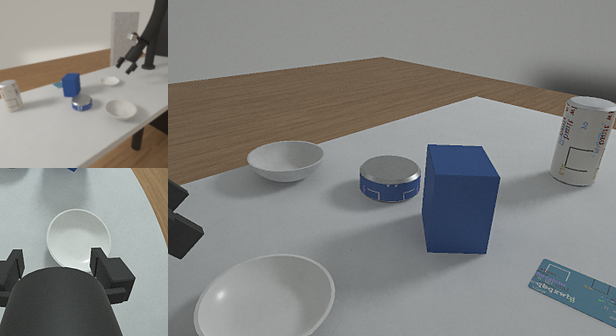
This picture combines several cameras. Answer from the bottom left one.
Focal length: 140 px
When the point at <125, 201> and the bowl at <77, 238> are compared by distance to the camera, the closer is the bowl at <77, 238>.
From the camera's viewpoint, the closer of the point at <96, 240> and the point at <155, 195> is the point at <96, 240>.
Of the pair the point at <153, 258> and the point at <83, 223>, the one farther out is the point at <153, 258>.
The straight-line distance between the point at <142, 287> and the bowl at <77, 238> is 16.5cm.
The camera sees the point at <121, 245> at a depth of 27.4cm.
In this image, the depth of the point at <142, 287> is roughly 26.8cm.
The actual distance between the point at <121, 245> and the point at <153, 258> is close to 8.6cm.
